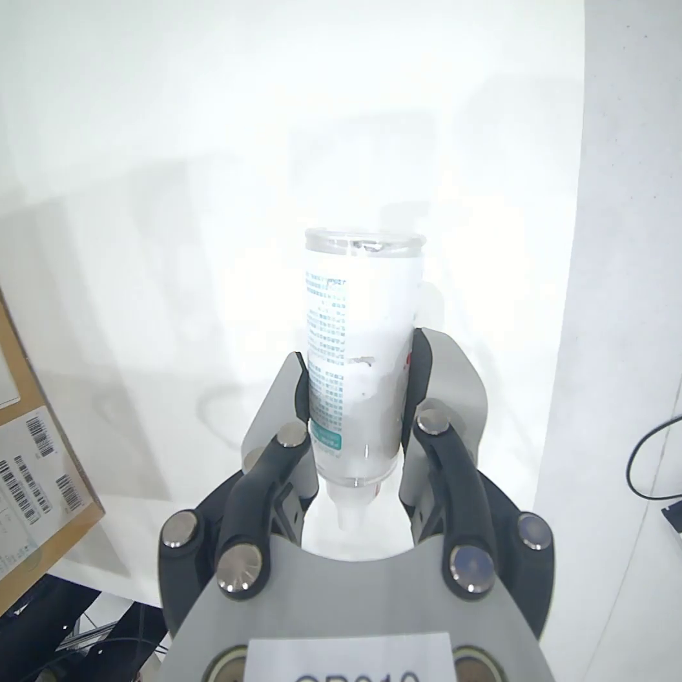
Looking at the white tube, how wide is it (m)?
0.032

